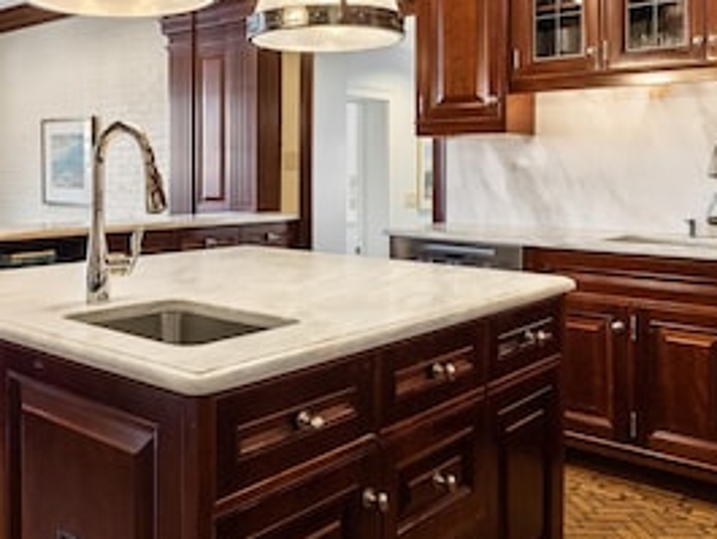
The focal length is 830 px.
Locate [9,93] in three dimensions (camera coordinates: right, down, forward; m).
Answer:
(-3.23, -1.62, 7.18)

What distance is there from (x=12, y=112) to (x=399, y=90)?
361cm

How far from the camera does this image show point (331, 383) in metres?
1.63

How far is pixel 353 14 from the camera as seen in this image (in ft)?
7.75

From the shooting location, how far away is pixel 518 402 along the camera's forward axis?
2286 millimetres

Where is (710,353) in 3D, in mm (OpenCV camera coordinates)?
(1236, 285, 3385)

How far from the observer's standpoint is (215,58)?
528 centimetres

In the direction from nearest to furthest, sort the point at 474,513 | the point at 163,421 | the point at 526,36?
1. the point at 163,421
2. the point at 474,513
3. the point at 526,36

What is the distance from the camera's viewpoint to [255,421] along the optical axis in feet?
4.79

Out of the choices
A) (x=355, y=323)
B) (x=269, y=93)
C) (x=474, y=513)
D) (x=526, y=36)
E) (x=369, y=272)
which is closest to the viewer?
(x=355, y=323)

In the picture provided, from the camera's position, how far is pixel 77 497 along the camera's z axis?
1.53 m

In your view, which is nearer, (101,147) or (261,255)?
(101,147)

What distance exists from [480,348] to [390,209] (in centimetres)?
596

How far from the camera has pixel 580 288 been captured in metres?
3.62

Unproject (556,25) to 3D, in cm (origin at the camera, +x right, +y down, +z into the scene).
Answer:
(86, -110, 386)

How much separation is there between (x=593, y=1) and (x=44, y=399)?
3.03m

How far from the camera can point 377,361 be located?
175 centimetres

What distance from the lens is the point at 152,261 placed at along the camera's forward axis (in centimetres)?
266

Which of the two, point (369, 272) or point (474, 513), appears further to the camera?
point (369, 272)

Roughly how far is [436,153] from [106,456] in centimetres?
346

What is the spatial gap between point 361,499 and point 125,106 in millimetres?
5151

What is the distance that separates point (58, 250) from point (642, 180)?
2.85 m
